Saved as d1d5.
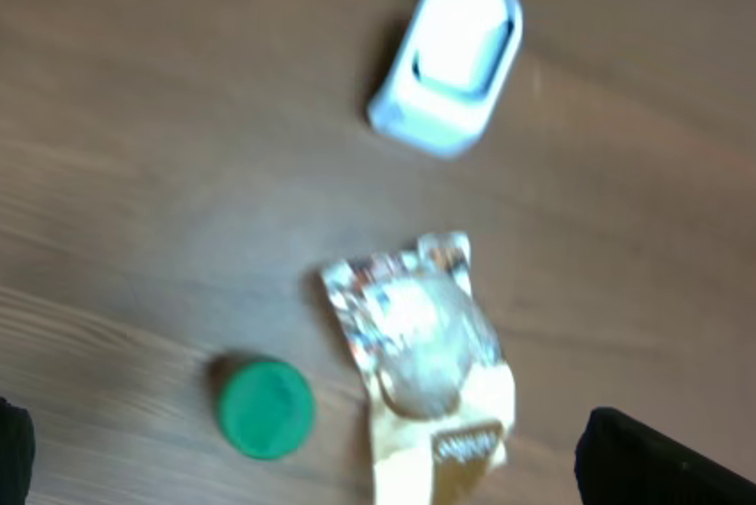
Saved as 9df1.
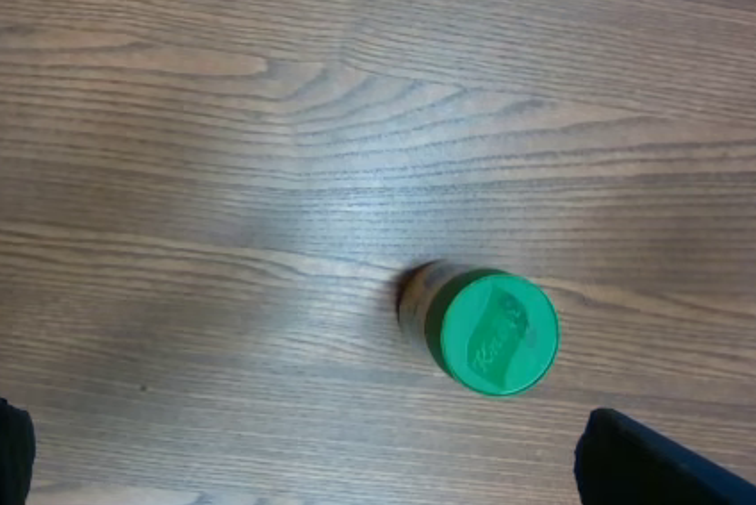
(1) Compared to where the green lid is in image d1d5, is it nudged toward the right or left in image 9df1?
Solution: right
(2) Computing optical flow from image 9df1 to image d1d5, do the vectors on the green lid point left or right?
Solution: left
